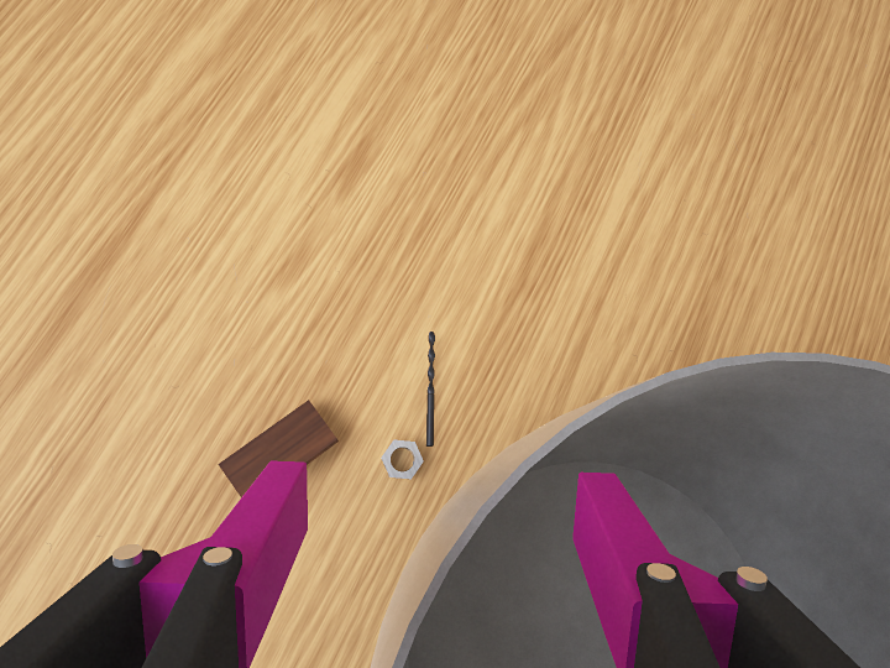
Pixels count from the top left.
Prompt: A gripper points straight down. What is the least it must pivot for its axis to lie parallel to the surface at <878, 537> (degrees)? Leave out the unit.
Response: 6

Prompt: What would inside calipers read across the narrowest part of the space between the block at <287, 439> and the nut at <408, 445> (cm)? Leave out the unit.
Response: 2.4

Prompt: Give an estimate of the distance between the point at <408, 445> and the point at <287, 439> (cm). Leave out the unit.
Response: 6.2

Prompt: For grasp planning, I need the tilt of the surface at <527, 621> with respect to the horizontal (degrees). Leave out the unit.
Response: 0

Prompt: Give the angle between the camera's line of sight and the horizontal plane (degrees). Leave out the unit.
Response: 75

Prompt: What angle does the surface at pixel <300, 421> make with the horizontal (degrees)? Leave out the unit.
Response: 0

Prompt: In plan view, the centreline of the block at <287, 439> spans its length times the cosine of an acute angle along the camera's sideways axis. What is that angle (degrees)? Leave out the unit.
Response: 38

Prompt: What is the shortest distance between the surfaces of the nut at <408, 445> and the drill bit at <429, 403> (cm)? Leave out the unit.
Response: 0.5

